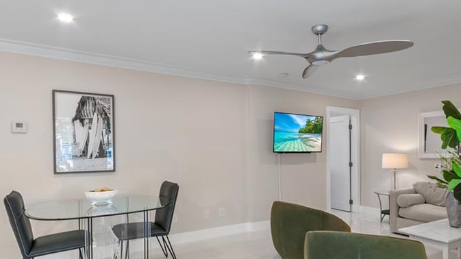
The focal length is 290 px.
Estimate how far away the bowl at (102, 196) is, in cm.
312.8
